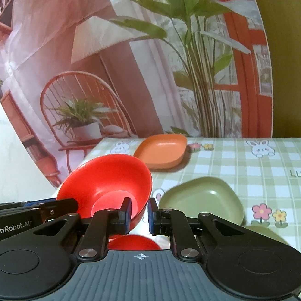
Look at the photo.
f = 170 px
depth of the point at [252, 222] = 259 mm
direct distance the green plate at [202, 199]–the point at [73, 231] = 306 mm
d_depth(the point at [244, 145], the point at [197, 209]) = 138 mm
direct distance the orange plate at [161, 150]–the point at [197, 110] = 178 mm
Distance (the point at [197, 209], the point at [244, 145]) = 264 mm
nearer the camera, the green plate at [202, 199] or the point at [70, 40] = the green plate at [202, 199]
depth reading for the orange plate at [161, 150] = 531 mm
